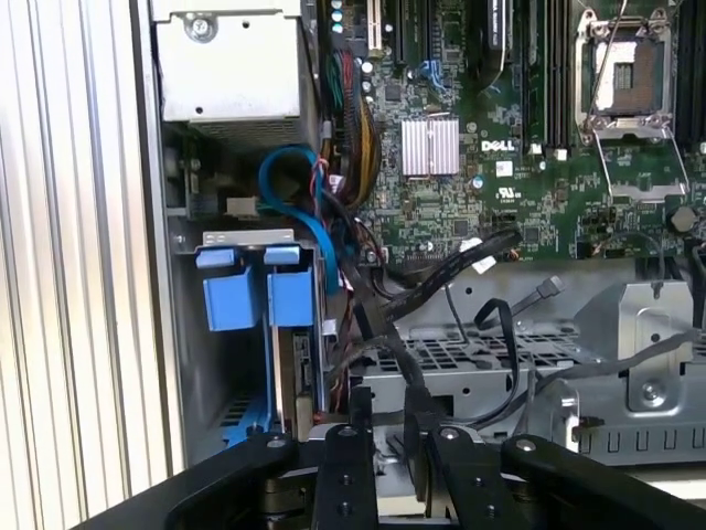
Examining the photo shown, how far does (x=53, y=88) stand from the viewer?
1.150ft

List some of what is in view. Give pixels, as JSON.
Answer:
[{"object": "black disk wire", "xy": [396, 351]}]

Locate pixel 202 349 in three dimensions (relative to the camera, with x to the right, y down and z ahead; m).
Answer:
(-0.087, 0.045, 0.249)

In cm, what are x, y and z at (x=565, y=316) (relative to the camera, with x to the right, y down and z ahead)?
(17.9, 3.9, 36.6)

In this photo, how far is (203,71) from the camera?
0.19 meters

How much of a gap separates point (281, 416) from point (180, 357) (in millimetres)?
60

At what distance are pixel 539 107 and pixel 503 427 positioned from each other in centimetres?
22.6

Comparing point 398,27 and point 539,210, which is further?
point 539,210

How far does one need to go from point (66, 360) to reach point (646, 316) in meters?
0.45

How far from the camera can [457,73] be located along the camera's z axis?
334 millimetres

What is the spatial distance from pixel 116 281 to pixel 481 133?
12.74 inches

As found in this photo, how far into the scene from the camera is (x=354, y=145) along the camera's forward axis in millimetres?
264

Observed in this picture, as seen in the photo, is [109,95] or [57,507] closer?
[109,95]

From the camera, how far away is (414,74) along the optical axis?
33.2 cm

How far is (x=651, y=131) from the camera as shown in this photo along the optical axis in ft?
1.10

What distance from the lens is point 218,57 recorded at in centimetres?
19.3

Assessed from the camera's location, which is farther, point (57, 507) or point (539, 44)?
point (57, 507)

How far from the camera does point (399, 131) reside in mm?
336
